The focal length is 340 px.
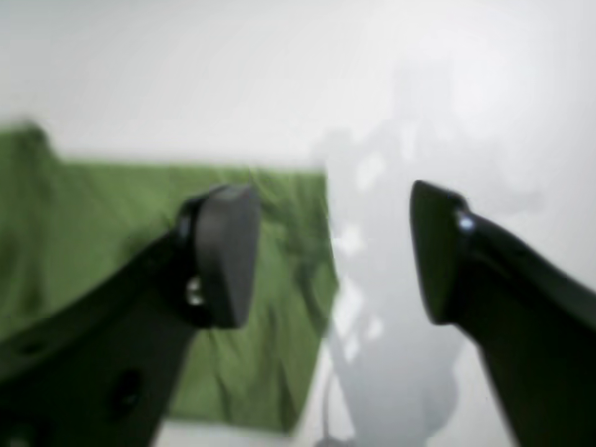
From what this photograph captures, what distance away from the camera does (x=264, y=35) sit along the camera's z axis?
0.28m

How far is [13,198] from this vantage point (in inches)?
11.39

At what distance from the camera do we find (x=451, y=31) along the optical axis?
26.9cm

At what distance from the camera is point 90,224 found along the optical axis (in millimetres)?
281

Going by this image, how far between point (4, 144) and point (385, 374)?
0.36 meters

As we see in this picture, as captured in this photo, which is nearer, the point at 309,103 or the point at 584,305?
the point at 584,305

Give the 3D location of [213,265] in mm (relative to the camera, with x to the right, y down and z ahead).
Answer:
(-20, 10, 84)

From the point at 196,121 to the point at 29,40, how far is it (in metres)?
0.16

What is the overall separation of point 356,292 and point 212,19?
252mm

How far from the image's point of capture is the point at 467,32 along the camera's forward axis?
0.879ft

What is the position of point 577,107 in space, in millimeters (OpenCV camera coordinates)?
(229, -95, 256)

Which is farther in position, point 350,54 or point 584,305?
point 350,54

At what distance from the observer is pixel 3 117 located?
29.9cm

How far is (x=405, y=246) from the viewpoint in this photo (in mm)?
268

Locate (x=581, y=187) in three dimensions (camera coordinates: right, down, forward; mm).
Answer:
(230, -29, 255)

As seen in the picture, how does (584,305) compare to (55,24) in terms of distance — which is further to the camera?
(55,24)

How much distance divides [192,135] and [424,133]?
7.38 inches

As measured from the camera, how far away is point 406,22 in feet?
0.89

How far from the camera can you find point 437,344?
264mm

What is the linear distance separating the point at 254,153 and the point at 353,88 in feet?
0.32

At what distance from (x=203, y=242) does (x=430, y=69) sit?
263 millimetres
